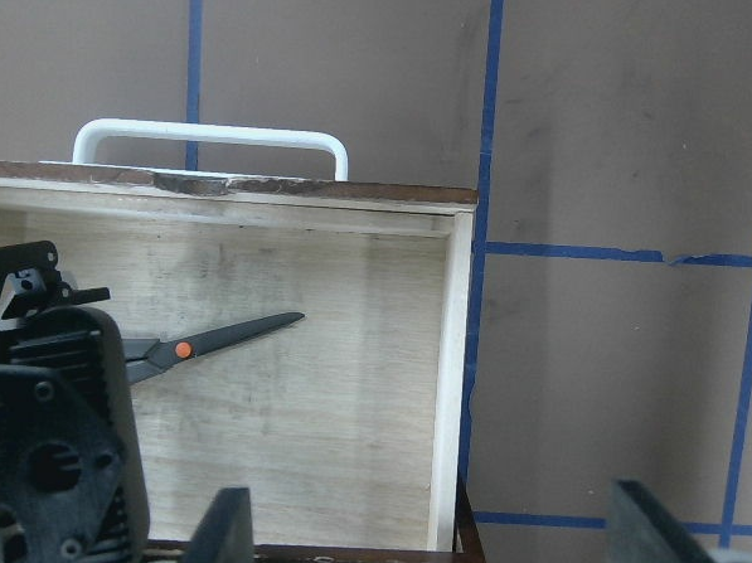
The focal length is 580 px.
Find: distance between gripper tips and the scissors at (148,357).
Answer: The gap is 261 mm.
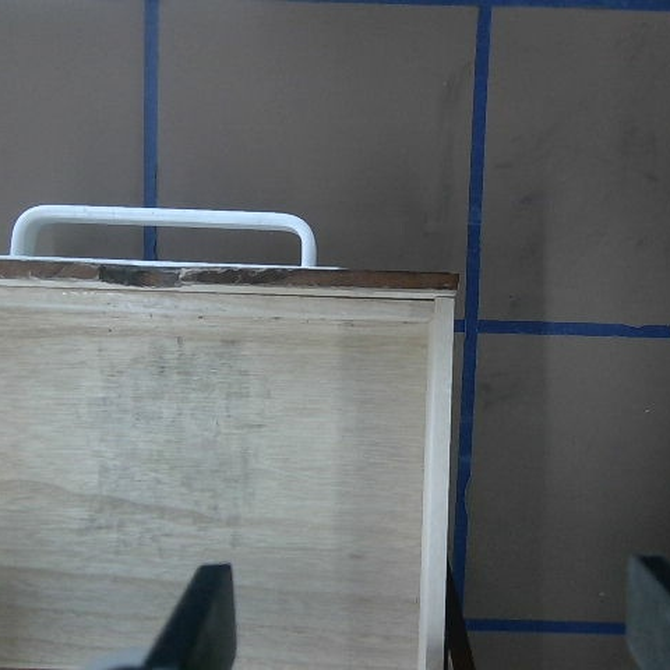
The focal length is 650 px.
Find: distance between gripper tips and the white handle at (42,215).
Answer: The gap is 295 mm.
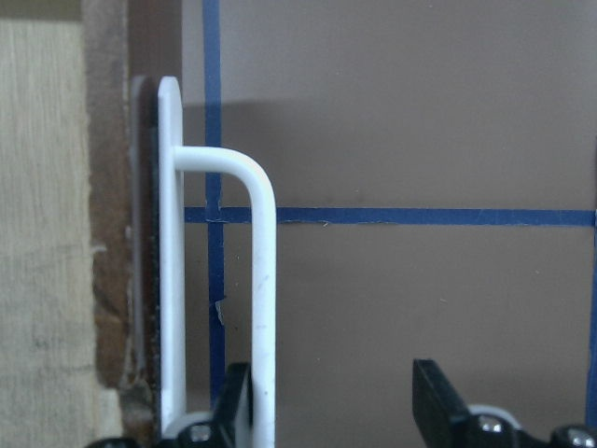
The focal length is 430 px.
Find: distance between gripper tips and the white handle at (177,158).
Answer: The gap is 98 mm.
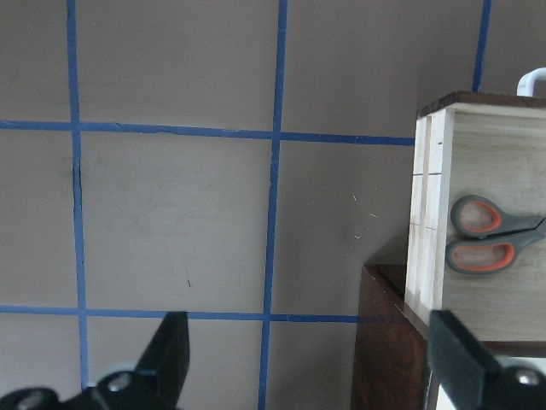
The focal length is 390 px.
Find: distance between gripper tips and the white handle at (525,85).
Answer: The gap is 441 mm.
